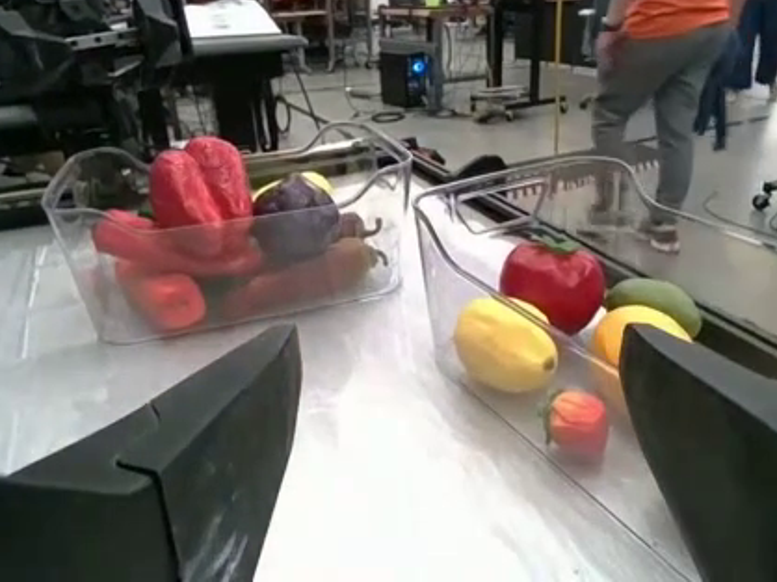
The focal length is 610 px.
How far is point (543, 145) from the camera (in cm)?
377.7
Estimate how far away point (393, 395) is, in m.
0.381
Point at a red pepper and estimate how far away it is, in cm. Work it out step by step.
Pixel: (573, 413)
Endpoints: (576, 391), (576, 456)
Apparent size = 456 - 391 = 65 px
Actual size: about 3.5 cm
Depth = focal length * actual size / apparent size = 610 * 3.5 / 65 = 32.8 cm
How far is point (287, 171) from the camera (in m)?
0.773
